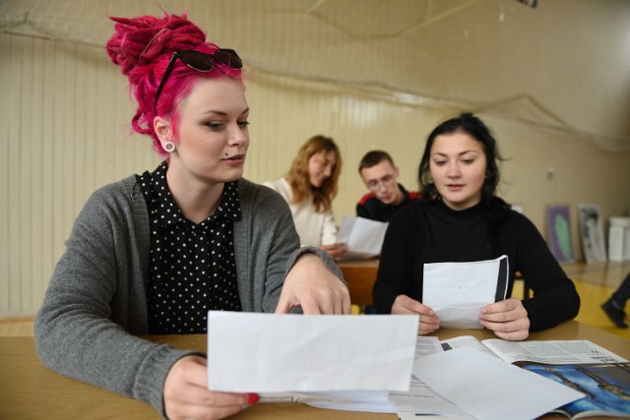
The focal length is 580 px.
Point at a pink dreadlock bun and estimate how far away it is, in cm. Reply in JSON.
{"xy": [151, 39], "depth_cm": 102.9}
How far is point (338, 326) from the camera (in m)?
0.66
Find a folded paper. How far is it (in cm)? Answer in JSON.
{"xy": [308, 352], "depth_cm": 66.1}
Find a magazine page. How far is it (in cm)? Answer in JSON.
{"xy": [552, 351], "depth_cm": 96.3}
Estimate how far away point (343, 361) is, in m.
0.67
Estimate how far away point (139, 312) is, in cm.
104.3
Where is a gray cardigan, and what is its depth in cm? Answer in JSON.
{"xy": [120, 282], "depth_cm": 100.4}
